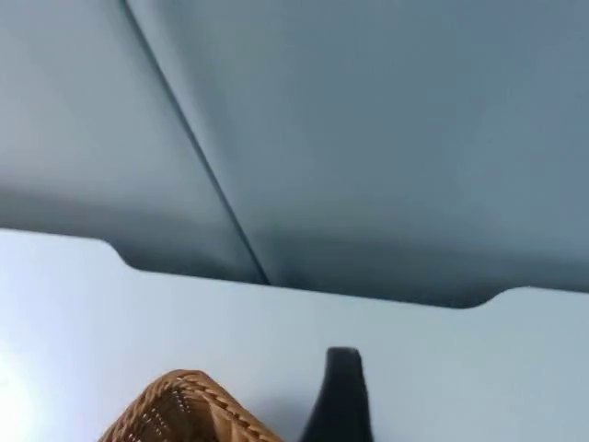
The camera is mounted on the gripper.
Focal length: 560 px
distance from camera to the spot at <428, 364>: 0.497m
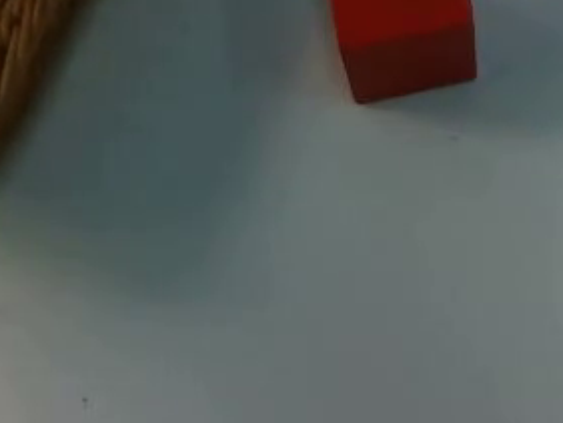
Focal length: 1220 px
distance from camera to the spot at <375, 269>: 0.448m
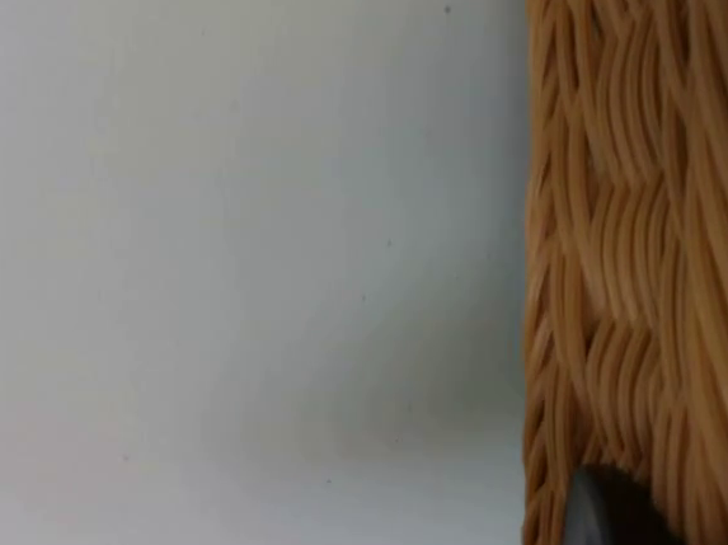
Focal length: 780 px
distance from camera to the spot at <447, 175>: 0.214m
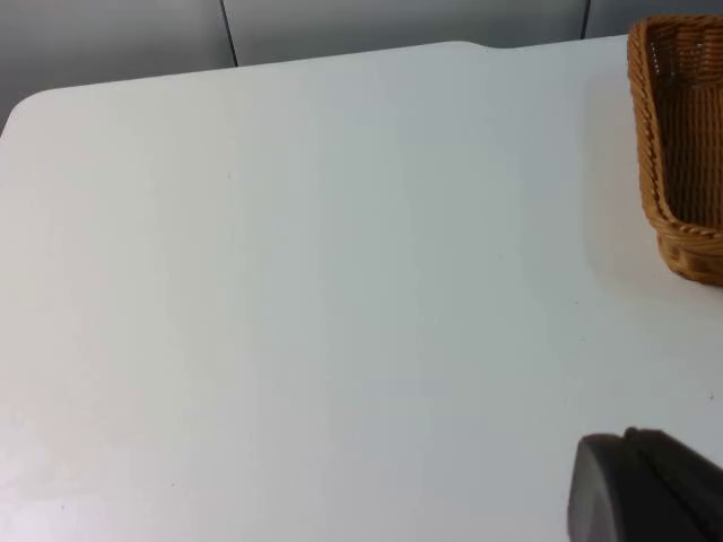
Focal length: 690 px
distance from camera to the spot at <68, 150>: 0.670m
